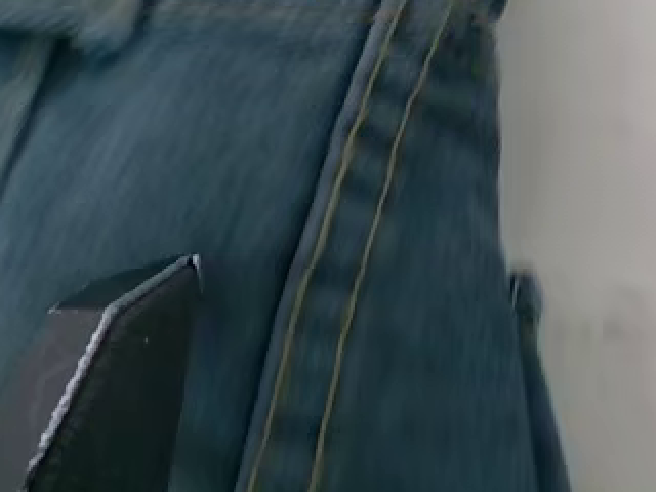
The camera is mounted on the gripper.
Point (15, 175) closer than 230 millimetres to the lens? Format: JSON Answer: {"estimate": true}
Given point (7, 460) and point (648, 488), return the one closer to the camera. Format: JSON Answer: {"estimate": "point (7, 460)"}
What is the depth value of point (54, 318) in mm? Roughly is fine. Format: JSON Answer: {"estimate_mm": 81}
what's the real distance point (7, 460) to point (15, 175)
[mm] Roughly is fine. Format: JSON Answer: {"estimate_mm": 65}
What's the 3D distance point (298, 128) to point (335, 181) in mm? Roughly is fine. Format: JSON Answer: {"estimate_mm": 10}
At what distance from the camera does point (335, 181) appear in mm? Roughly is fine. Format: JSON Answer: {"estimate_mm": 112}
